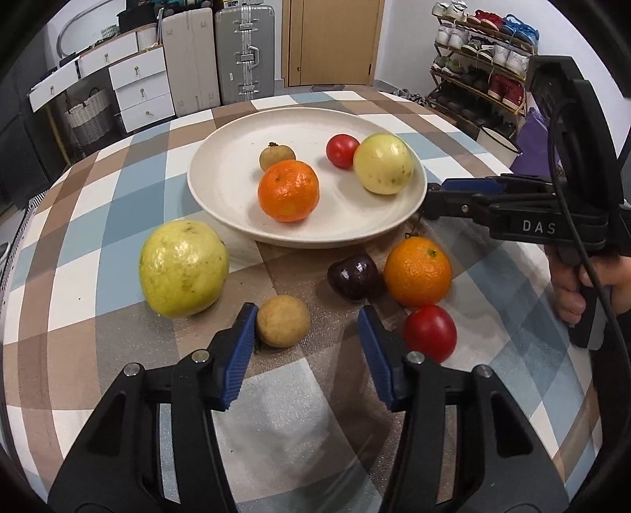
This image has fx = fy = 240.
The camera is 127 millimeters above the table.
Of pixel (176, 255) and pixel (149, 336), pixel (149, 336) is lower.
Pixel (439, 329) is 28 millimeters above the table.
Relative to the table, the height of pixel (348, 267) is 22 millimeters.
